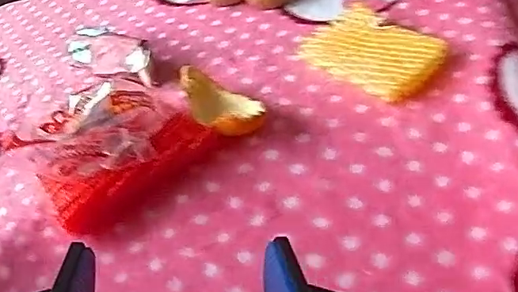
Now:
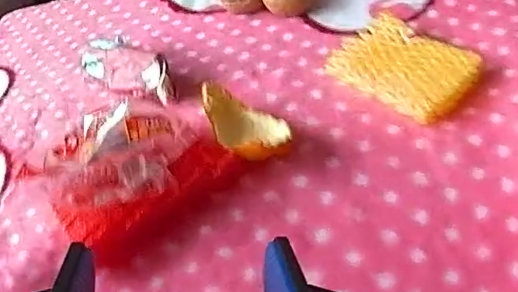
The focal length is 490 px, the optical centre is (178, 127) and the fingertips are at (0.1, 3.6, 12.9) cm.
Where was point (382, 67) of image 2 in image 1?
[352, 52]
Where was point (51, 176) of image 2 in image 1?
[38, 147]
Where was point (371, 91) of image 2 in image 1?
[342, 74]
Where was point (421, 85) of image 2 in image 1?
[388, 68]
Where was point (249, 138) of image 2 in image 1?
[225, 114]
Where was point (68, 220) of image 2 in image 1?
[54, 190]
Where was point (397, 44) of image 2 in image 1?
[367, 31]
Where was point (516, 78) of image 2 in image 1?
[480, 62]
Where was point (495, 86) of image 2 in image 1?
[459, 69]
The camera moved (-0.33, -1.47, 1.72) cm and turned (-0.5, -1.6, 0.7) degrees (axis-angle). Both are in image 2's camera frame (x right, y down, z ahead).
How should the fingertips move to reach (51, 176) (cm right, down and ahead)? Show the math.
Match in image 1: (38, 147)
Lens distortion: small
With the camera's turn undone = (38, 147) rotated by (0.5, 1.6, -0.7) degrees = (53, 144)
Shift in y = 144 − 176 = -32 px
Pixels from centre = 144 − 127 = 17 px
Depth = (focal length × move down − pixels from centre × move ahead) ÷ shift = (490 × (-1.47) − 17 × 1.72) ÷ (-32) = (-720.3 − 29.24) ÷ (-32) = -749.54 ÷ (-32) = 23.4 cm
Right of the camera ≈ -6.3 cm
Down from the camera ≈ 2.4 cm
Offset = (right, down, depth) − fingertips = (-6.3, 2.4, 23.4) − (0.1, 3.6, 12.9) = (-6.4, -1.2, 10.5) cm
Would closing now pinch that exact spot? no
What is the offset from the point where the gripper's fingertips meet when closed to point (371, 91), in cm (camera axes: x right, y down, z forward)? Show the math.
Match in image 1: (342, 74)
Lens distortion: noticeable, but triangulation still works here
With the camera's turn undone = (342, 74) rotated by (0.5, 1.6, -0.7) degrees = (357, 67)
Shift in y = 67 − 91 = -24 px
Pixels from centre = 67 − 127 = -60 px
Depth = (focal length × move down − pixels from centre × move ahead) ÷ shift = (490 × (-1.47) − (-60) × 1.72) ÷ (-24) = (-720.3 − (-103.2)) ÷ (-24) = -617.1 ÷ (-24) = 25.7 cm
Right of the camera ≈ 10.8 cm
Down from the camera ≈ -2.0 cm
Offset = (right, down, depth) − fingertips = (10.8, -2.0, 25.7) − (0.1, 3.6, 12.9) = (10.7, -5.6, 12.8) cm
Would closing now pinch that exact spot? no
